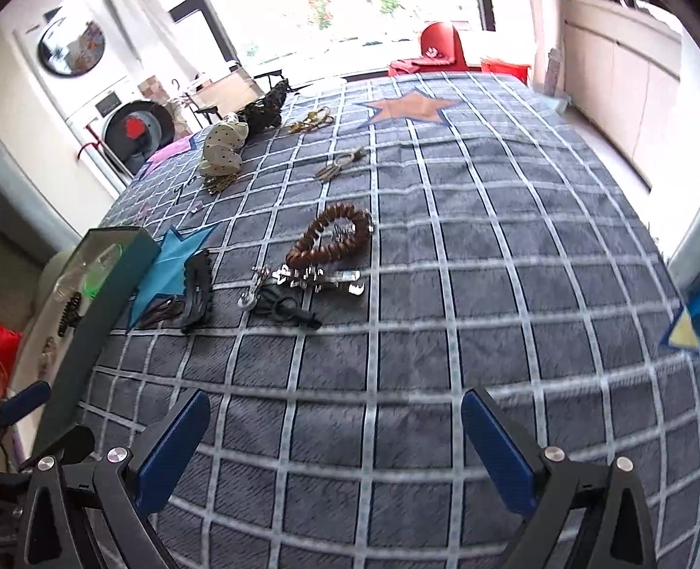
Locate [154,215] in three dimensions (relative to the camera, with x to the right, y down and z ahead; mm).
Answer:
(-257, -96, 328)

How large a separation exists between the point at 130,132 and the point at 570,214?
6.458 feet

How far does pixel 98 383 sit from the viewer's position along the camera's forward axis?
0.617 ft

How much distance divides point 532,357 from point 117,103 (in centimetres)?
210.4

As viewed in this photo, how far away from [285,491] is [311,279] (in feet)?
0.411

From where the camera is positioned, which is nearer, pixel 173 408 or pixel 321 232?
pixel 173 408

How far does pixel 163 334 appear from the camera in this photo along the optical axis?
198 mm

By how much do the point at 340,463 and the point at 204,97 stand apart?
1854mm

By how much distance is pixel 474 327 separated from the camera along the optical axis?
5.87 inches

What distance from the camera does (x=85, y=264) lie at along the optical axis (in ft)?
1.041

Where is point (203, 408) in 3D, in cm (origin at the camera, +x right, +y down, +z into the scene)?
(-5.4, 4.6, 9.5)

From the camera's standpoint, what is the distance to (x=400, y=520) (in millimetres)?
101

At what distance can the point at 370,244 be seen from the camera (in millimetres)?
199

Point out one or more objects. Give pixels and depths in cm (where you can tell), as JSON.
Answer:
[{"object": "brown spiral hair tie", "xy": [331, 239]}, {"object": "black elastic", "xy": [286, 310], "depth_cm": 18.1}]

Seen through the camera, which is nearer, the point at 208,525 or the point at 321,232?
the point at 208,525

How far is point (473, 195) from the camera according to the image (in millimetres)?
207

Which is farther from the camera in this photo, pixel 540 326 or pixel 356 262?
pixel 356 262

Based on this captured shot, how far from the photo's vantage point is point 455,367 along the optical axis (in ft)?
0.457
